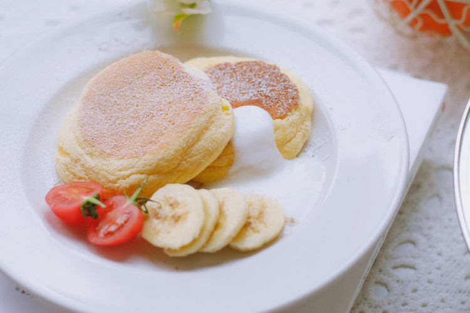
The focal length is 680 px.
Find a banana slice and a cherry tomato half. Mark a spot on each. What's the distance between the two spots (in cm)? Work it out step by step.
Banana slice: pixel (206, 228), depth ≈ 36.3 cm
Cherry tomato half: pixel (73, 200), depth ≈ 38.3 cm
Gap in the image plane ≈ 7.7 cm
Depth gap = 38.3 - 36.3 = 2.0 cm
Straight-line distance = sqrt(gap in the image plane^2 + depth gap^2) = sqrt(7.7^2 + 2.0^2) = 8.0 cm
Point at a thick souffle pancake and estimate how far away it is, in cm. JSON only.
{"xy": [143, 125], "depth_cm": 40.8}
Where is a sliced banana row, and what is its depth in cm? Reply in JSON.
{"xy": [210, 220], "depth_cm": 36.4}
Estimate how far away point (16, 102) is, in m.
0.446
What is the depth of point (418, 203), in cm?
46.4
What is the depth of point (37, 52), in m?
0.476
